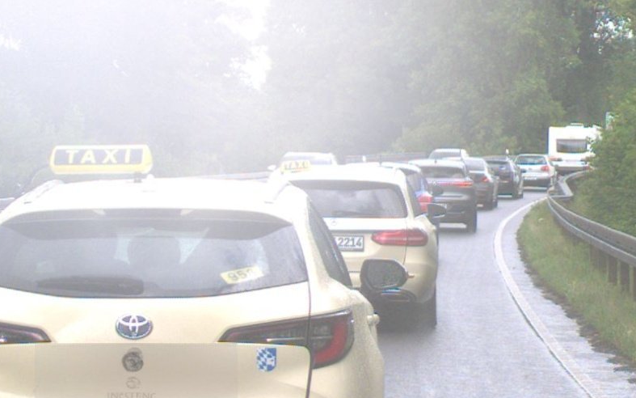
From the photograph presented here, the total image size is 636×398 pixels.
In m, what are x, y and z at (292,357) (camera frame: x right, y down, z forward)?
(-0.09, 0.54, 9.55)

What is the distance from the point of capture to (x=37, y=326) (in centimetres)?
957

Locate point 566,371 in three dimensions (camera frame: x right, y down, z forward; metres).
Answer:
(1.79, 1.24, 20.00)

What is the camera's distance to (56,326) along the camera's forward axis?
31.3ft

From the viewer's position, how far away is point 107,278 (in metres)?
11.0

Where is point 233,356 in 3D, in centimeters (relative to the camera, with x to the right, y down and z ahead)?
(-29, 54, 951)

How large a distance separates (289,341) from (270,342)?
0.22 ft

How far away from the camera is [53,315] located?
31.4 ft

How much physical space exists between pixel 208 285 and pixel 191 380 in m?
0.50

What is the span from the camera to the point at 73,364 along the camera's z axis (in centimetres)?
949

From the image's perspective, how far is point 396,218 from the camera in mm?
24213

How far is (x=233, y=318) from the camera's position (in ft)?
31.3

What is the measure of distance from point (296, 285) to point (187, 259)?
118 centimetres

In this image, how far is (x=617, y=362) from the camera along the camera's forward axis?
20.9m

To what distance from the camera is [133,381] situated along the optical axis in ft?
31.2
